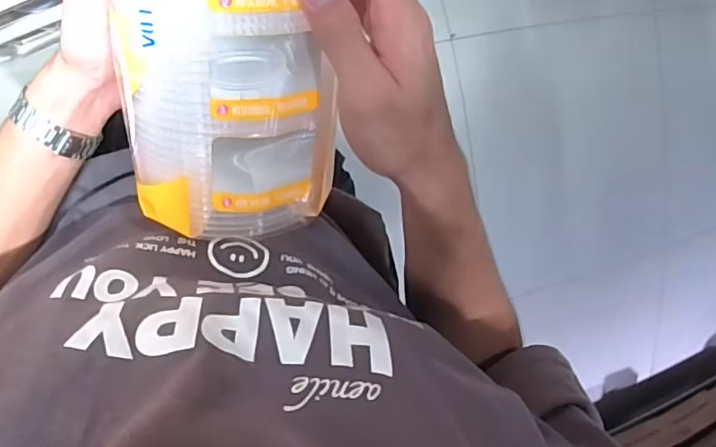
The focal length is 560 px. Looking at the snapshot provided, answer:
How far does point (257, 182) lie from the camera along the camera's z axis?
26.9 centimetres

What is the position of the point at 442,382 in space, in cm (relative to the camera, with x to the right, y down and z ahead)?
(4.1, 6.9, 24.2)

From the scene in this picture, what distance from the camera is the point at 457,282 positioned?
0.348 m

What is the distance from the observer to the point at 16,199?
29.7cm

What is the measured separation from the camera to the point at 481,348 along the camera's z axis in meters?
0.391

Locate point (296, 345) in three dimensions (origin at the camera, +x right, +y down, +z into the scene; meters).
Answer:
(-0.026, 0.052, 0.234)

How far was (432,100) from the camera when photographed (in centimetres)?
26.6

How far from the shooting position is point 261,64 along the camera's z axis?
23.7 centimetres

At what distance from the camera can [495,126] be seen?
1659 mm

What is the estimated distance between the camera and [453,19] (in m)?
1.531

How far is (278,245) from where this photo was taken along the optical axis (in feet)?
1.053
